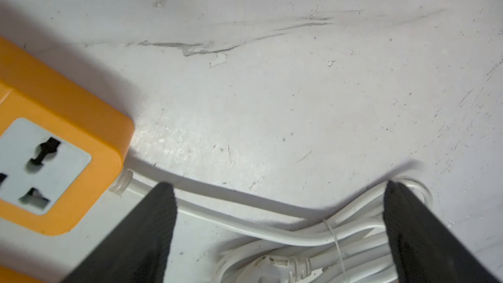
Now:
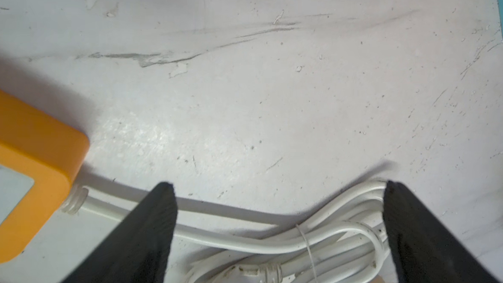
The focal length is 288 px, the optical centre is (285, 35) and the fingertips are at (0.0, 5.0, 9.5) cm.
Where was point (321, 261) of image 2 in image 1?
[349, 257]
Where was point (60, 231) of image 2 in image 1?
[105, 212]
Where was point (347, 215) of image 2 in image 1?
[373, 212]
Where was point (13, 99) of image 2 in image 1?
[70, 82]
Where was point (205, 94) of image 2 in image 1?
[242, 85]
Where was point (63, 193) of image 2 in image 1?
[116, 171]
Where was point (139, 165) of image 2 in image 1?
[178, 151]
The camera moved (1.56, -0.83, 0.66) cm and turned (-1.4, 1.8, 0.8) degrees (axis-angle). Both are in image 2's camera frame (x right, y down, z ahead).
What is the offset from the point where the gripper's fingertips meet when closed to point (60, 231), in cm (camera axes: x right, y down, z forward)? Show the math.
Same point in image 1: (105, 212)
Lens distortion: small
Without the rotation = (105, 212) rotated by (1.4, -1.8, -0.8) degrees = (97, 208)
Parallax in x = 97 - 60 = 37 px
Pixels from centre = 97 - 285 = -188 px
Depth = (focal length * move right - pixels from centre * move ahead) / parallax = (288 * 1.56 - (-188) * 0.66) / 37 = (449.28 - (-124.08)) / 37 = 573.36 / 37 = 15.5 cm
Right of the camera ≈ -12.2 cm
Down from the camera ≈ 9.9 cm
Offset = (right, down, depth) - fingertips = (-12.2, 9.9, 15.5) - (0.0, 5.0, 9.5) = (-12.2, 4.9, 6.0) cm
If I closed now, would that point be between the fingertips? no
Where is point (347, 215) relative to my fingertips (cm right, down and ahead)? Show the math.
Same point in image 1: (373, 212)
Lens distortion: small
Without the rotation = (373, 212) rotated by (1.4, -1.8, -0.8) degrees = (364, 200)
Parallax in x = 364 - 347 = 17 px
Pixels from centre = 364 - 285 = 79 px
Depth = (focal length * move right - pixels from centre * move ahead) / parallax = (288 * 1.56 - 79 * 0.66) / 17 = (449.28 - 52.14) / 17 = 397.14 / 17 = 23.4 cm
Right of the camera ≈ 5.0 cm
Down from the camera ≈ 13.7 cm
Offset = (right, down, depth) - fingertips = (5.0, 13.7, 23.4) - (0.0, 5.0, 9.5) = (5.0, 8.7, 13.9) cm
If I closed now, would that point be between the fingertips? no
